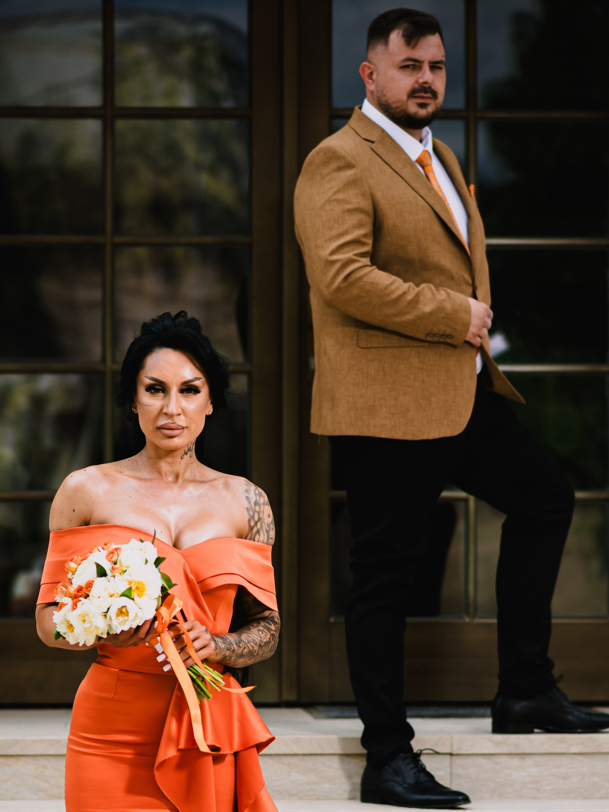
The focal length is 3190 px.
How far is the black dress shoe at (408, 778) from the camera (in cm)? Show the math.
Opposite edges: (360, 789), (469, 798)
Actual size across the line of sight ≈ 25.2 cm
Size in the image = √((469 − 360)² + (798 − 789)²) = 109 px
Depth = focal length × actual size / size in the image = 3190 × 25.2 / 109 = 737.5 cm
